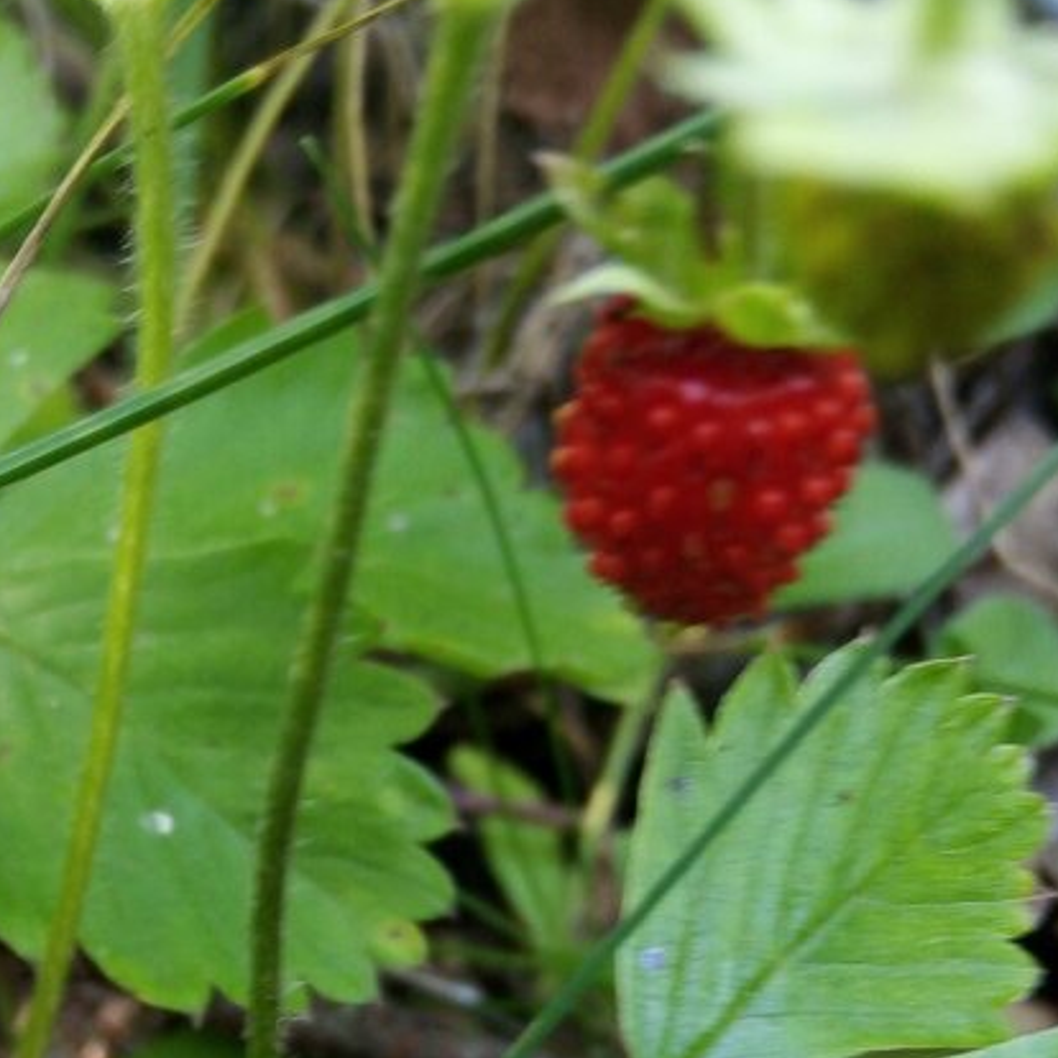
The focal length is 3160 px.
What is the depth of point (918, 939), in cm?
13.0
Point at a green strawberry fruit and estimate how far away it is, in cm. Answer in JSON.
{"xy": [918, 264], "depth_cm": 8.5}
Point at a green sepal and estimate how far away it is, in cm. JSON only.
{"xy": [675, 261], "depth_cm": 10.9}
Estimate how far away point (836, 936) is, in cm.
13.1
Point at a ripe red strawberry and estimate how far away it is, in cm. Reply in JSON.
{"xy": [704, 461], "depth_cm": 11.3}
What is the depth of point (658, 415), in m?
0.11
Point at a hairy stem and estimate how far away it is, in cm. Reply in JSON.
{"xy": [341, 586], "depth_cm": 10.9}
